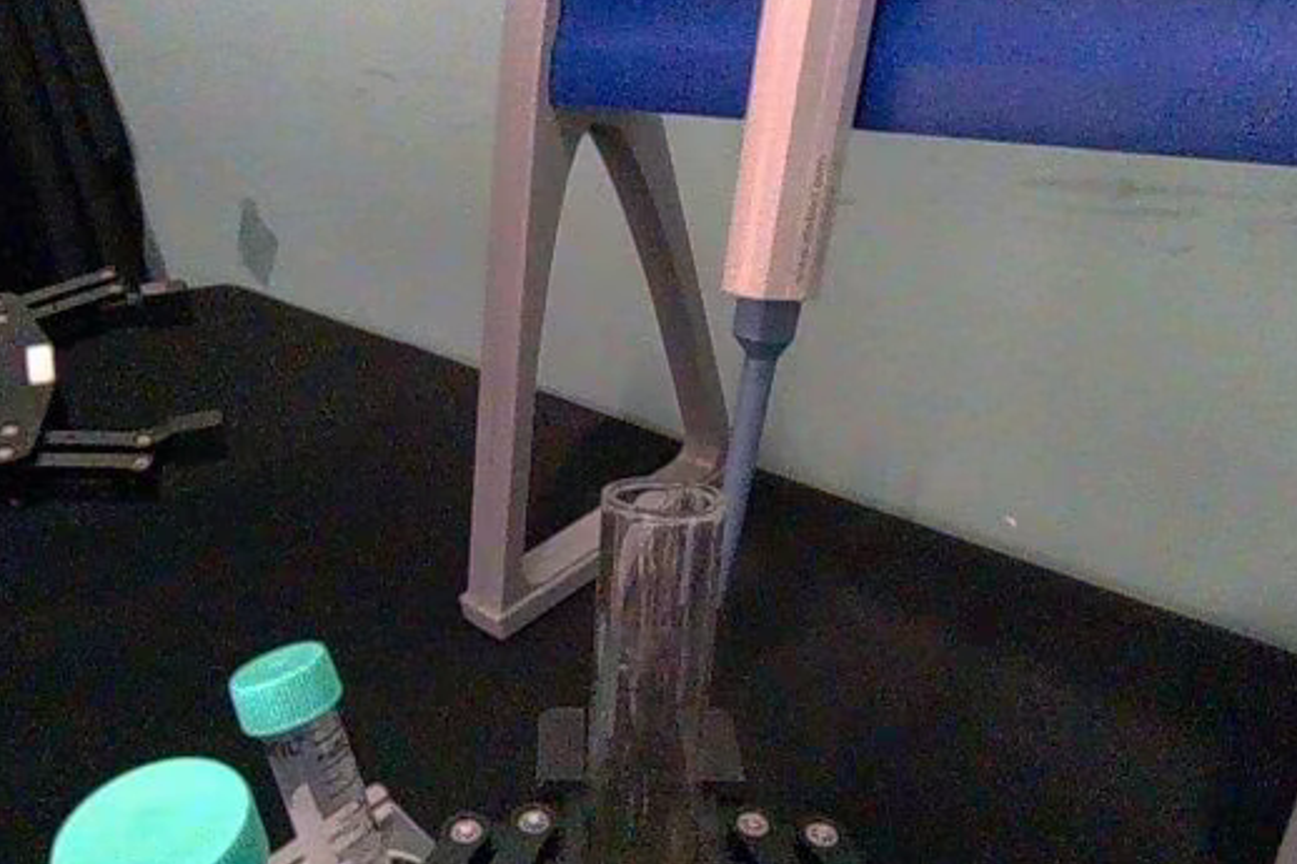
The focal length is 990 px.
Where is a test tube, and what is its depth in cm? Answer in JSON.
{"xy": [659, 527], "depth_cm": 13.0}
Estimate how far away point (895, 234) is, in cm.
41.3
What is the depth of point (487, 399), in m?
0.39
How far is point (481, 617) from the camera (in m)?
0.41
